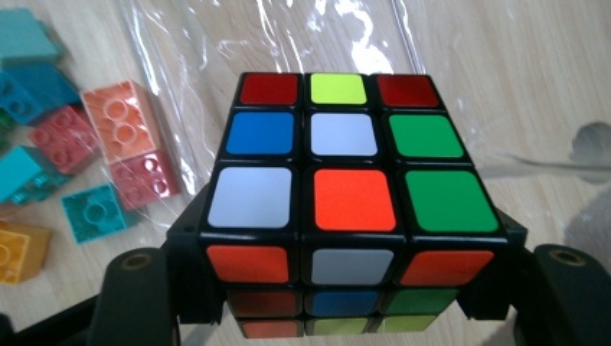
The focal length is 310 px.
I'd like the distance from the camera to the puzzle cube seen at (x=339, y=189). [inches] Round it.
3 inches

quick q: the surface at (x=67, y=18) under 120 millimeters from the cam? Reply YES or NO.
NO

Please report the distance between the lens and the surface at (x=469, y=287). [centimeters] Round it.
8 centimeters

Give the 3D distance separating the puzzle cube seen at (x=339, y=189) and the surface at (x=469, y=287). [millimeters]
40 millimeters

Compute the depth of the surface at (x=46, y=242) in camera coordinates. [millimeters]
210 millimeters

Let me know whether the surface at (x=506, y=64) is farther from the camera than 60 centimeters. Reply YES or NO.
NO

